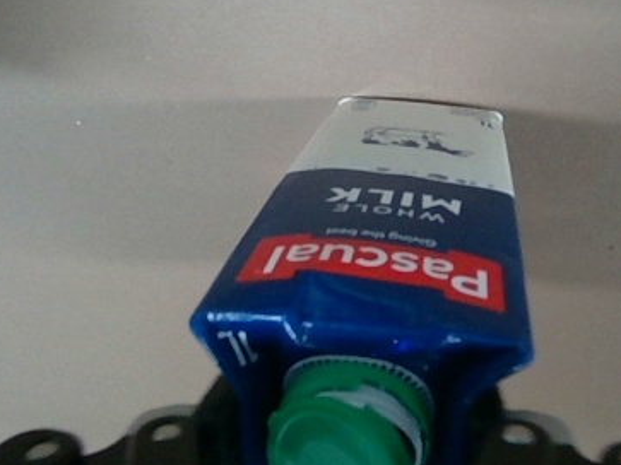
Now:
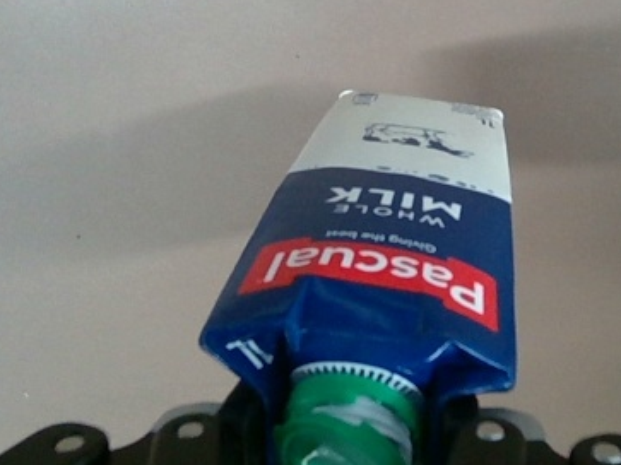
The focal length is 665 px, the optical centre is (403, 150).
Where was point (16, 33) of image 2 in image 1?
[264, 131]
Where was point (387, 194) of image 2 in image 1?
moved
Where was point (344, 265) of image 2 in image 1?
moved
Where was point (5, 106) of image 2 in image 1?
[216, 213]
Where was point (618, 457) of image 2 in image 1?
on the gripper
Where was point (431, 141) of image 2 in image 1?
moved
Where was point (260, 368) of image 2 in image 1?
on the gripper
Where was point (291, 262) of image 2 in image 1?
moved
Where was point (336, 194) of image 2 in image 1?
moved
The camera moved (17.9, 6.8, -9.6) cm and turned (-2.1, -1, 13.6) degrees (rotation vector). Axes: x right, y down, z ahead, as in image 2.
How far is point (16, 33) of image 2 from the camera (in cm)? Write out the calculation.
Same point in image 1: (264, 131)
Lens distortion: small
With the camera's turn undone = (264, 131) rotated by (2.1, 1, -13.6) degrees = (272, 139)
Shift in x = 272 − 16 = 256 px
Pixels from centre = 272 − 403 = -131 px
Depth = (focal length × move right − pixels from centre × move ahead) / shift = (665 × 17.9 − (-131) × (-9.6)) / 256 = (11903.5 − 1257.6) / 256 = 10645.9 / 256 = 41.6 cm
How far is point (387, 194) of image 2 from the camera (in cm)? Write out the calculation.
Same point in image 1: it moved, so can't triangulate
Estimated depth ≈ 16.6 cm
